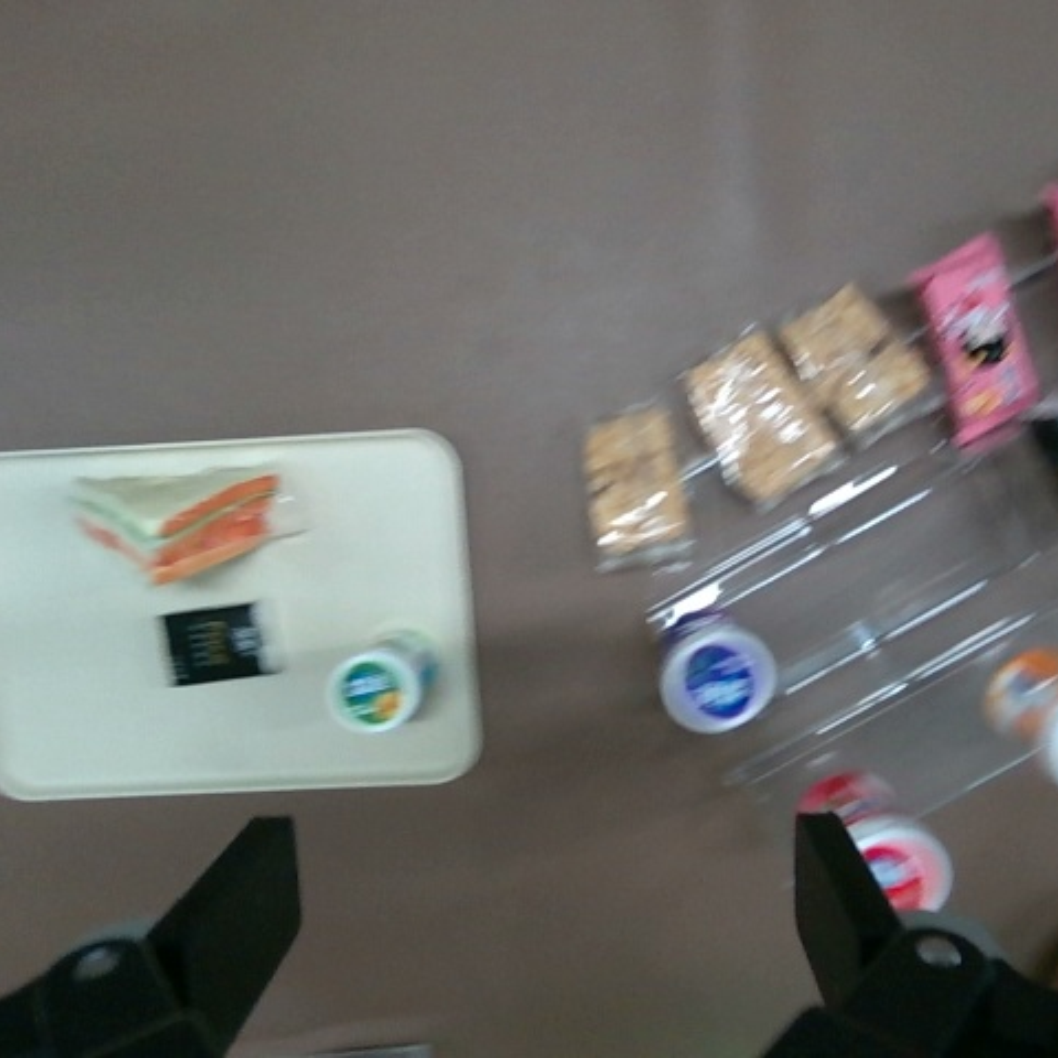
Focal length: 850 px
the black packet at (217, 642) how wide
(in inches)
2.7 inches

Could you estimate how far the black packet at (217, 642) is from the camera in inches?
24.1 inches

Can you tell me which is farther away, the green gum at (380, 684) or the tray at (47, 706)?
the tray

